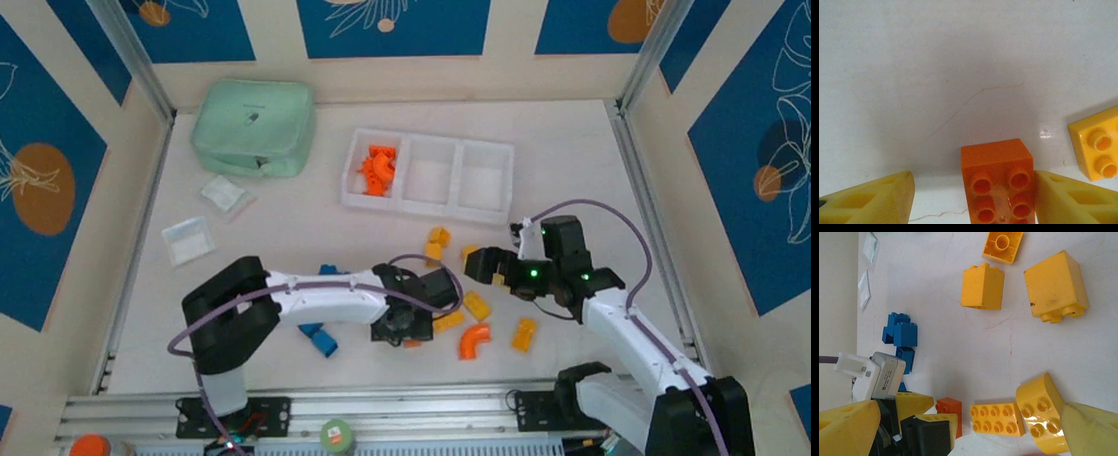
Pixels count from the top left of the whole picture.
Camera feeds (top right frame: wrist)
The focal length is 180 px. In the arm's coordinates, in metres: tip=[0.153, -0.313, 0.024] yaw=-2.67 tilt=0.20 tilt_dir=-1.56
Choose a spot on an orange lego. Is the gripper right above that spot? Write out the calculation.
Orange lego: pixel (996, 164)
Where the gripper would land: (971, 180)
Error right in the image: about 0.010 m
Error up in the image: about 0.016 m
Image right, in the arm's axes = (cos(yaw), sin(yaw)) = (cos(-2.67), sin(-2.67)) = (-0.891, -0.454)
Image up, in the arm's axes = (-sin(yaw), cos(yaw)) = (0.454, -0.891)
Move = error right * image right + error up * image up = 0.010 * (-0.891, -0.454) + 0.016 * (0.454, -0.891) = (-0.002, -0.019) m
Target = tip + move = (0.153, -0.313) + (-0.002, -0.019) = (0.151, -0.332) m
Distance to move = sqrt((-0.002)^2 + (-0.019)^2) = 0.019 m
Lined up (within 0.02 m)? 0.019 < 0.02, so yes
